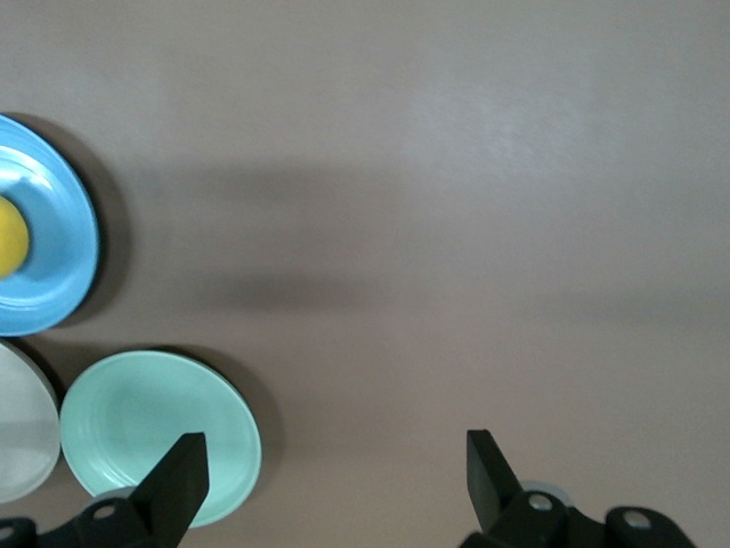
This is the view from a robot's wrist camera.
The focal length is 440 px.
Prompt: What is the lateral distance, with direction, from the gripper tips to the blue plate at (54, 279)?
Response: 27.3 centimeters to the left

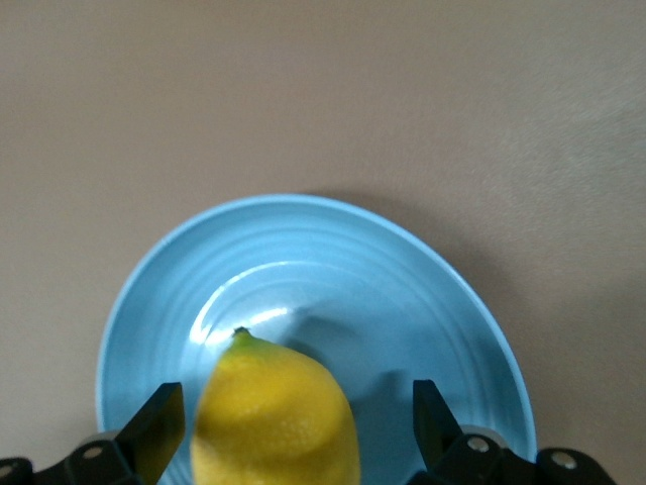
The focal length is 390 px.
Prompt: What is the lateral distance, with direction, from the gripper tips to the blue plate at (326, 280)?
Response: 1.1 centimeters to the right

